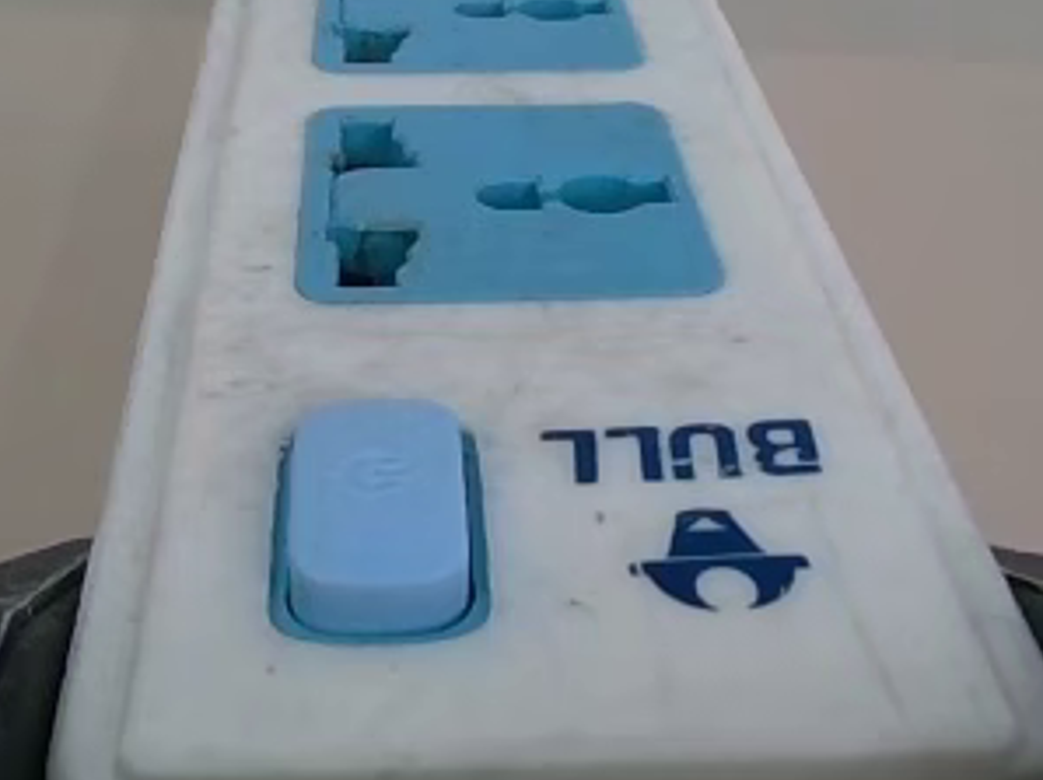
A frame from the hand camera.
Query: Which edge of the image, left or right, should be trimmed inward to remove the blue switch located at x=372, y=526 while keeping the small blue logo located at x=705, y=540?
Result: left
Query: To guard the blue switch located at x=372, y=526 against a sideways collision with the small blue logo located at x=705, y=540, on which side of the blue switch located at x=372, y=526 should a bumper go, right or left?
Result: right
Query: If the power strip located at x=551, y=645 and the blue switch located at x=372, y=526 were moved into a crowded drawer, which would need the larger clear patch, the blue switch located at x=372, y=526 or the power strip located at x=551, y=645?
Result: the power strip
